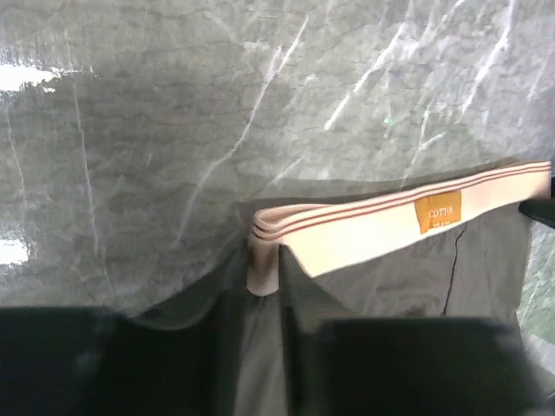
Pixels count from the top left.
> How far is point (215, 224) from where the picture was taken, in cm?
17.4 cm
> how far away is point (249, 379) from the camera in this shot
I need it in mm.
209 mm
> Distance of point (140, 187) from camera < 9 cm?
No
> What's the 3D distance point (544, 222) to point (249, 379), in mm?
283 mm
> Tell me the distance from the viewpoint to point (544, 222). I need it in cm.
29.6 cm
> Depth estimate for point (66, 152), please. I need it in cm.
13.4 cm
